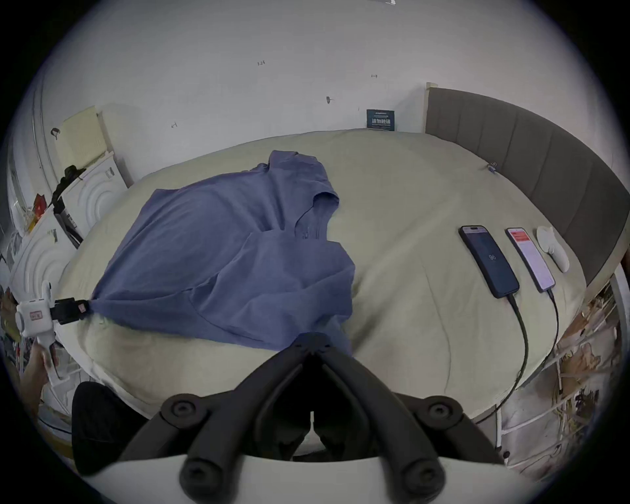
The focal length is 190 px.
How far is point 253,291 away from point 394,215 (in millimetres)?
262

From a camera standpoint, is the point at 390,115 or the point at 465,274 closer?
the point at 465,274

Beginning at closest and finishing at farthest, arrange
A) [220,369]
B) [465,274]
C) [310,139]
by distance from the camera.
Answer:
[220,369], [465,274], [310,139]

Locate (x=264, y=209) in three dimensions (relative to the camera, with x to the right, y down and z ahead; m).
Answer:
(-0.097, -0.083, 0.342)

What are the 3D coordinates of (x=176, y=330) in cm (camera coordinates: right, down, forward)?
(-18.4, 10.4, 18.9)

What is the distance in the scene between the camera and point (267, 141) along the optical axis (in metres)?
0.821

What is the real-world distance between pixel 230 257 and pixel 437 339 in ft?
1.012

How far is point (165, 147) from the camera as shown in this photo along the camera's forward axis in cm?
87.3

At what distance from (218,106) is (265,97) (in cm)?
28.9

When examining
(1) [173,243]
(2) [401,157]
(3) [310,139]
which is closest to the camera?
(1) [173,243]

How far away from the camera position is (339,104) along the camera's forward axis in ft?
2.726

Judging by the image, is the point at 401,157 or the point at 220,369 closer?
the point at 220,369

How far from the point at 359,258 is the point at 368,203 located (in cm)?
14.0

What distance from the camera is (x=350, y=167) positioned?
0.462 metres

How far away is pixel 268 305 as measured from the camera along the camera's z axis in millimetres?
196

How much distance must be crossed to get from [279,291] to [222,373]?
0.397 ft

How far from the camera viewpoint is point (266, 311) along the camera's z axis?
0.193 m

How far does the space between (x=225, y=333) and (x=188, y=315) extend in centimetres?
6.2

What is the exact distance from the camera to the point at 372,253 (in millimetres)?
260

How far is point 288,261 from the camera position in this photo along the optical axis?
239 mm

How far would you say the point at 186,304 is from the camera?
20.4 cm

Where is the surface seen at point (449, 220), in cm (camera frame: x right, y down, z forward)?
(25.3, -6.0, 29.1)

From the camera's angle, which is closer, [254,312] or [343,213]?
[254,312]
